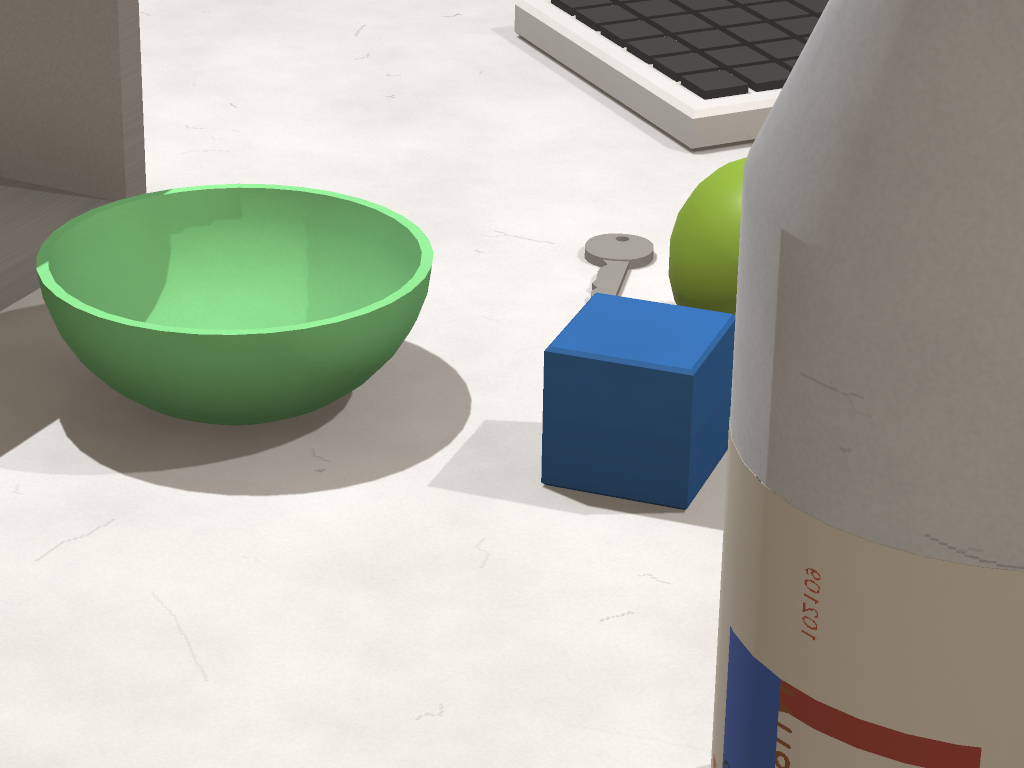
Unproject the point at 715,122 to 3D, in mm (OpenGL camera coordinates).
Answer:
(65, 83, -906)

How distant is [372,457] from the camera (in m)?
0.707

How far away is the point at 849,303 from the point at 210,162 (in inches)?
22.44

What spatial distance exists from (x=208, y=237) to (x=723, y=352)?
158 millimetres

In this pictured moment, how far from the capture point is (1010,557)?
345 millimetres

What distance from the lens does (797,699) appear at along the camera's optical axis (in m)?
0.370

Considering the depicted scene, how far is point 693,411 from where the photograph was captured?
0.673m

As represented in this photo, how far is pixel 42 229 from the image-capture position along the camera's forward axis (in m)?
0.812

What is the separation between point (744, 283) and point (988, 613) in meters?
0.053

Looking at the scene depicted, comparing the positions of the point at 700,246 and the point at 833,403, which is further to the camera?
the point at 700,246

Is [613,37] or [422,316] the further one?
[613,37]

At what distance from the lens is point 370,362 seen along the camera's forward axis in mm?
708

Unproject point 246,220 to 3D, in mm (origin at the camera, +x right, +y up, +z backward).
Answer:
(-72, 44, -772)

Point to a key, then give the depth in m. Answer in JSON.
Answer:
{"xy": [616, 259], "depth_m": 0.818}

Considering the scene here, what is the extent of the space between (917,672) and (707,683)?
25.8 cm

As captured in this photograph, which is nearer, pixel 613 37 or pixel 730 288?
pixel 730 288

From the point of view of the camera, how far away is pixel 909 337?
1.112 feet

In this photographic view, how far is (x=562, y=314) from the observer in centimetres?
79.0
